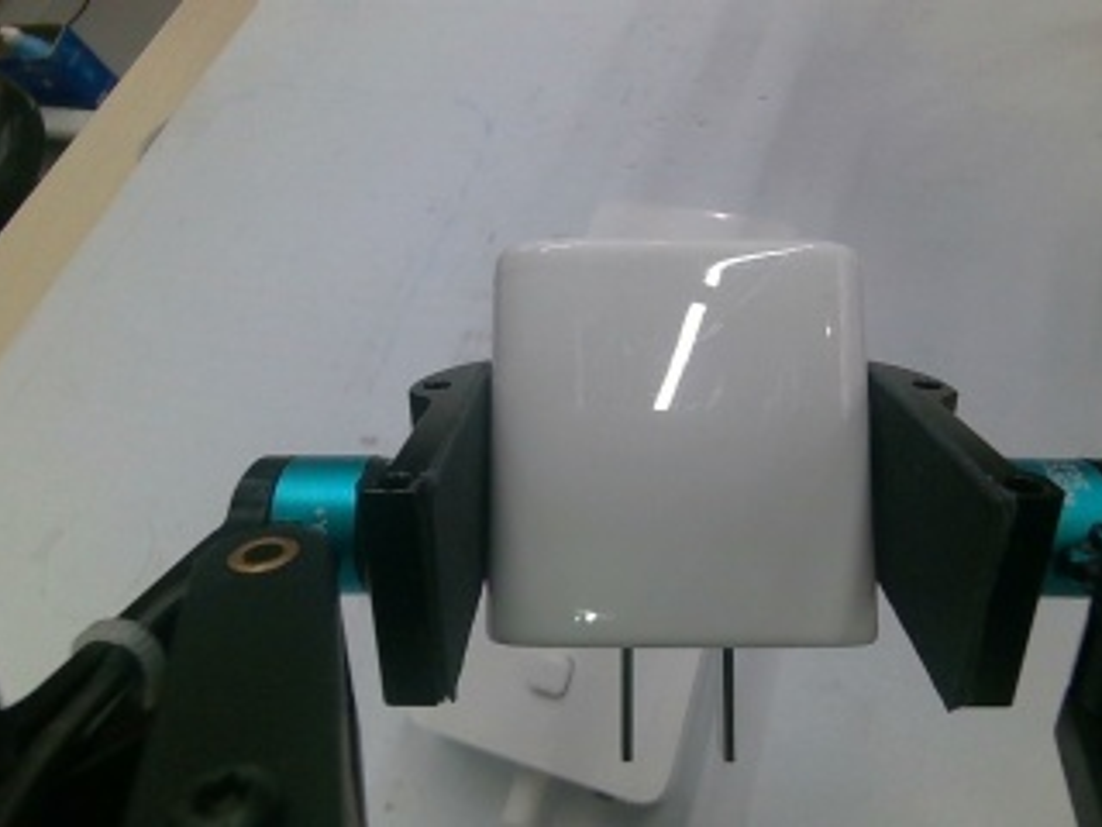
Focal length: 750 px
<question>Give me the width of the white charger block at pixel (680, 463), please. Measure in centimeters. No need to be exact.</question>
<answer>5cm</answer>
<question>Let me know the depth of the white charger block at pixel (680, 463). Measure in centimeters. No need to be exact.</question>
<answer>10cm</answer>
